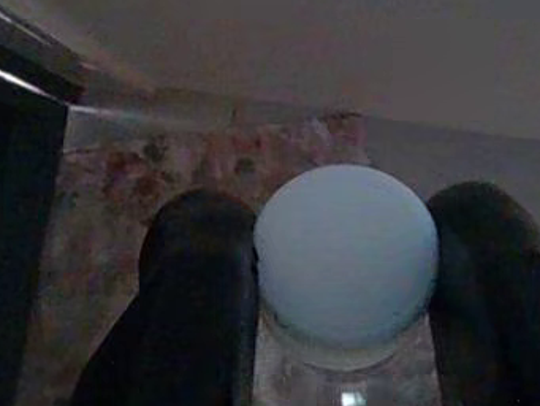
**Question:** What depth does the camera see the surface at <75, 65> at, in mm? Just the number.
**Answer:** 677

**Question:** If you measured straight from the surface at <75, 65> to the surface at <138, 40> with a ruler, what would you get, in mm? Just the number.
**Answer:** 177

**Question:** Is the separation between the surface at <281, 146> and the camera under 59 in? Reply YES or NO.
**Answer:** YES

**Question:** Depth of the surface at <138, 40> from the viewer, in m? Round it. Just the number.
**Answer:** 0.53

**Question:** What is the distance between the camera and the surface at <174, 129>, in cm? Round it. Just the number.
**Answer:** 73

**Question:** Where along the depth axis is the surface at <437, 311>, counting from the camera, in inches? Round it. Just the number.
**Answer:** 3

